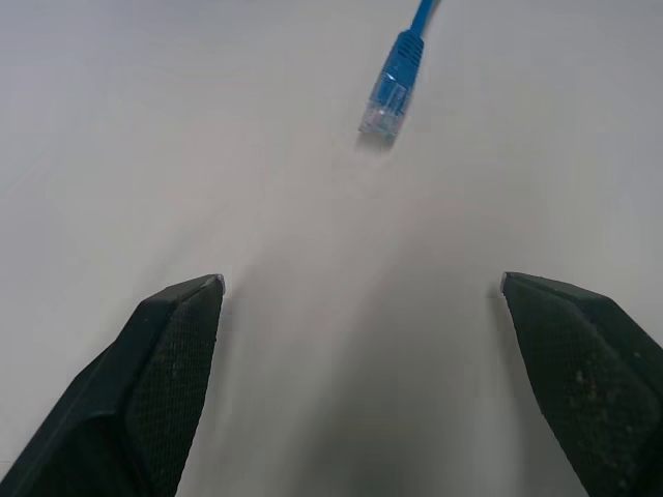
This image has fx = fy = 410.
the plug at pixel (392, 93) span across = 0.5 in
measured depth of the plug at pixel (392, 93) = 5.2 in
